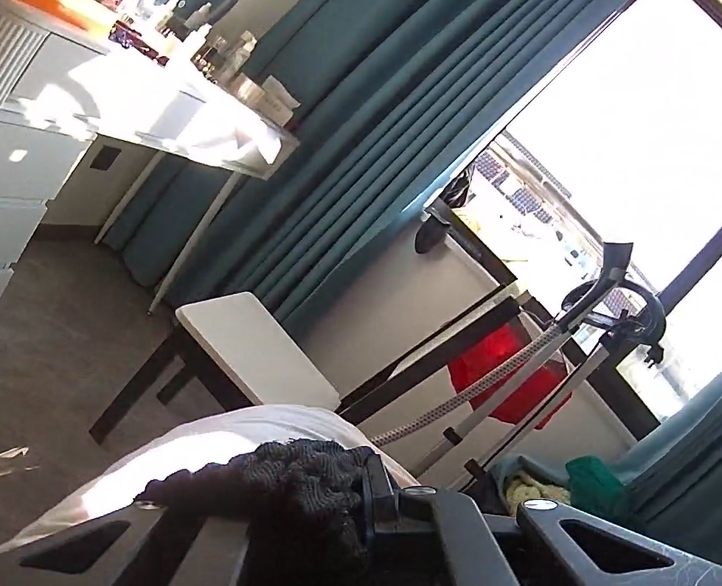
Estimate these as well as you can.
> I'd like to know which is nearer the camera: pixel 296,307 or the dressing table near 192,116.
Going with the dressing table near 192,116.
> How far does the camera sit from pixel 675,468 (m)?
1.536 metres from the camera.
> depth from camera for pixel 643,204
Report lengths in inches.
70.0 inches, roughly.
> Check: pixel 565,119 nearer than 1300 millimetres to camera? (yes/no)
No.
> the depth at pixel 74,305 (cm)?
Roughly 150.5 centimetres.
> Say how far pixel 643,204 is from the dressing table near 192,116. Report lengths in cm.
Around 151.5 centimetres, point to point.
